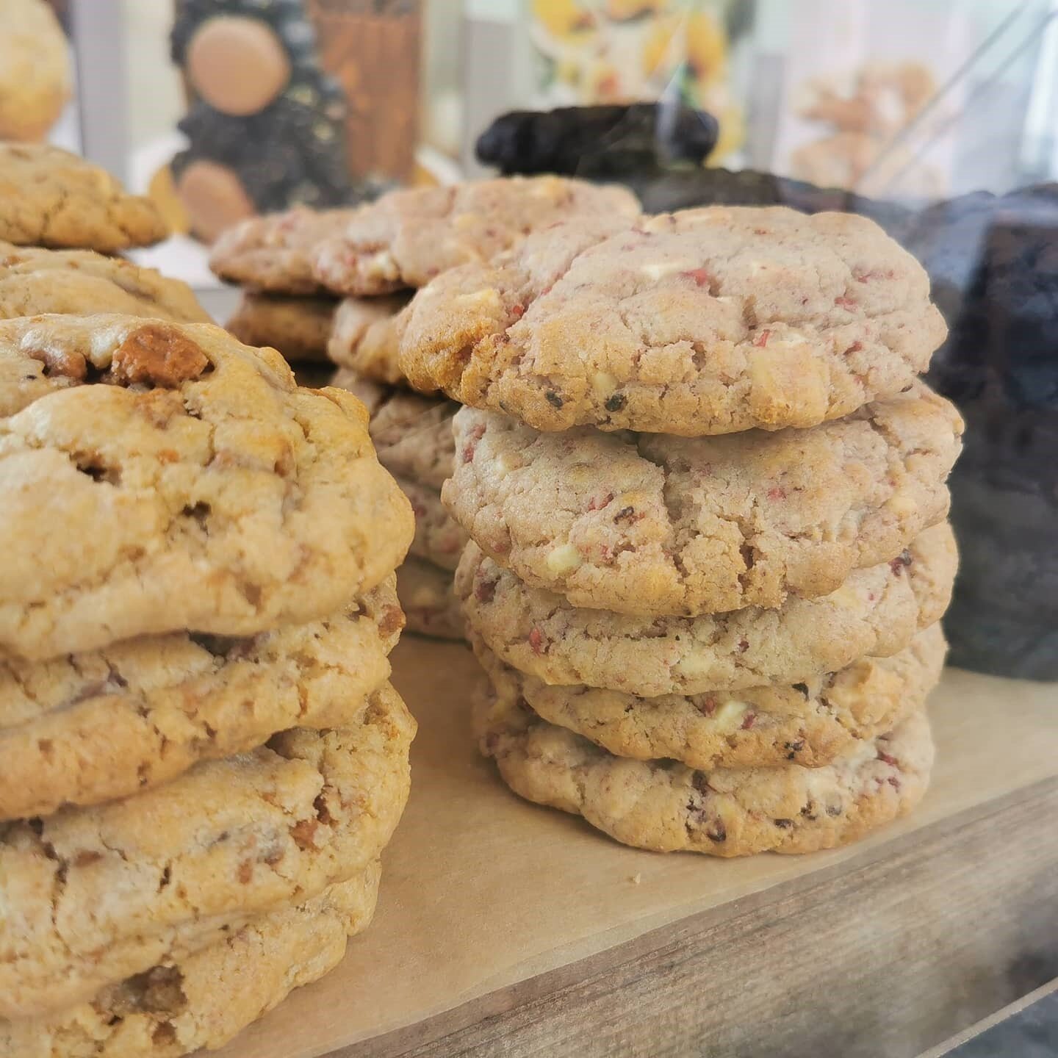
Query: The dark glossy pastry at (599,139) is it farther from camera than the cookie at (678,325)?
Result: yes
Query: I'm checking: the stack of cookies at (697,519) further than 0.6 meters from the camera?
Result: no
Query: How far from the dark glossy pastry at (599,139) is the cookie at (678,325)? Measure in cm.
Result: 20.8
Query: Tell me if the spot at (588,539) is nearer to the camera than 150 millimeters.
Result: no
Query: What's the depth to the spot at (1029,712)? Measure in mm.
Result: 361
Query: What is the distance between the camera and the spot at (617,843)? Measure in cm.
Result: 30.0
